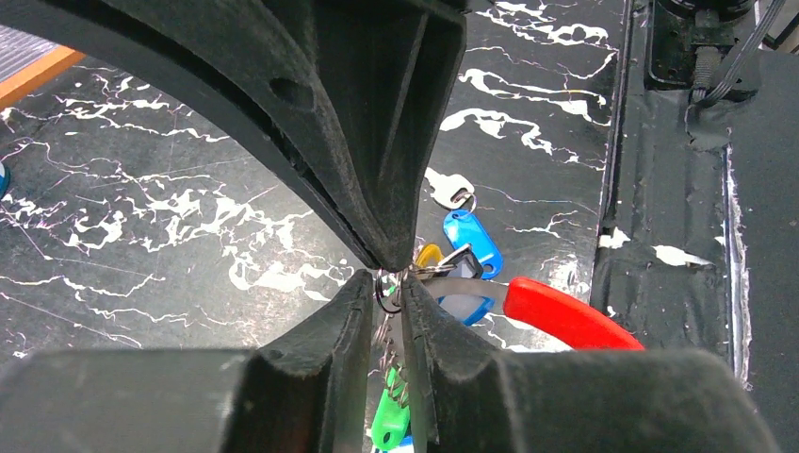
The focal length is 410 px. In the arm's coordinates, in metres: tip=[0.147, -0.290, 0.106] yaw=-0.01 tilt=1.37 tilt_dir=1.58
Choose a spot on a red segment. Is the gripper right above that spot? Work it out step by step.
Red segment: pixel (539, 306)
Going straight down, the gripper lands at: (385, 278)
Gap right in the picture ≈ 0.053 m
Gap up in the picture ≈ -0.011 m
Picture right, in the arm's axes = (cos(yaw), sin(yaw)) = (cos(-0.01), sin(-0.01)) = (1.000, -0.010)
Picture up, in the arm's axes = (-sin(yaw), cos(yaw)) = (0.010, 1.000)
Move = gap right × picture right + gap up × picture up = 0.053 × (1.000, -0.010) + (-0.011) × (0.010, 1.000) = (0.053, -0.012) m
Target = tip + move = (0.147, -0.290) + (0.053, -0.012) = (0.200, -0.302) m
Distance to move = √(0.053² + (-0.012)²) = 0.054 m
Lined up (within 0.02 m)? 0.054 ≥ 0.02, so no
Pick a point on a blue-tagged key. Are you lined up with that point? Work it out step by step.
Blue-tagged key: pixel (464, 231)
Going straight down, the gripper lands at: (385, 278)
Gap right in the picture ≈ 0.039 m
Gap up in the picture ≈ 0.062 m
Picture right, in the arm's axes = (cos(yaw), sin(yaw)) = (cos(-0.01), sin(-0.01)) = (1.000, -0.010)
Picture up, in the arm's axes = (-sin(yaw), cos(yaw)) = (0.010, 1.000)
Move = gap right × picture right + gap up × picture up = 0.039 × (1.000, -0.010) + 0.062 × (0.010, 1.000) = (0.040, 0.062) m
Target = tip + move = (0.147, -0.290) + (0.040, 0.062) = (0.187, -0.228) m
Distance to move = √(0.040² + 0.062²) = 0.074 m
Lined up (within 0.02 m)? 0.074 ≥ 0.02, so no
